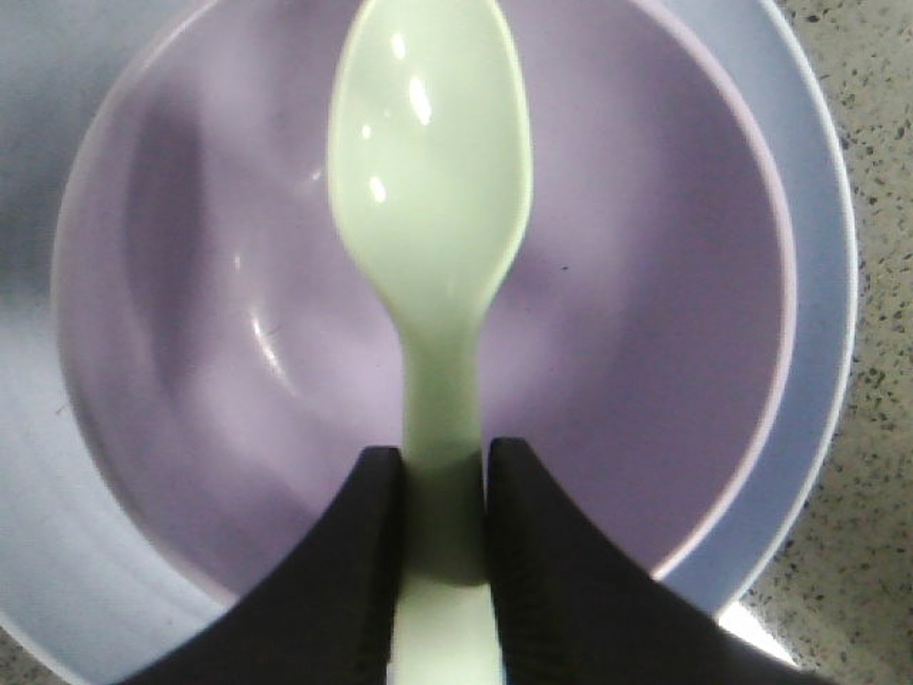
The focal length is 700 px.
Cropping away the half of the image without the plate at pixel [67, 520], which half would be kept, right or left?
Left
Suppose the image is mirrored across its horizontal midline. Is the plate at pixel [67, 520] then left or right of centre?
Left
